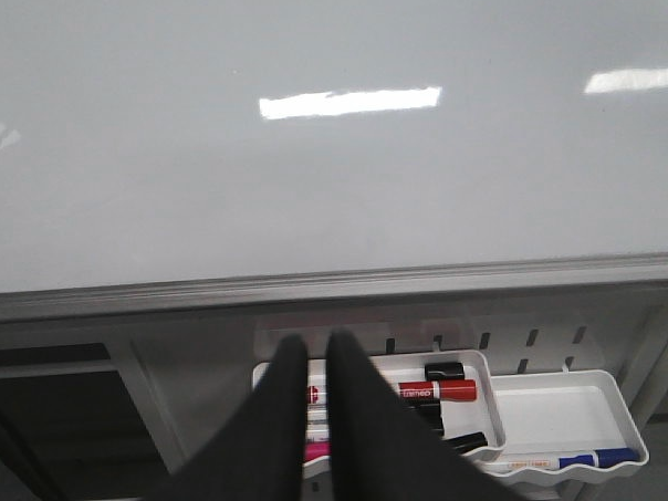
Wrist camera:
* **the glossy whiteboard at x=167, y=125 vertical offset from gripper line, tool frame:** 10 millimeters up
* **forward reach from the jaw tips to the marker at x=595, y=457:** 239 millimeters
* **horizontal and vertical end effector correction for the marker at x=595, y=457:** 222 millimeters to the right, then 255 millimeters down
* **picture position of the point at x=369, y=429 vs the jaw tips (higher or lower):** lower
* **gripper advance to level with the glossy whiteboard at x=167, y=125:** 238 millimeters
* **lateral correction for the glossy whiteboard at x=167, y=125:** 91 millimeters to the left
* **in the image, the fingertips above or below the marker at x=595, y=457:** above
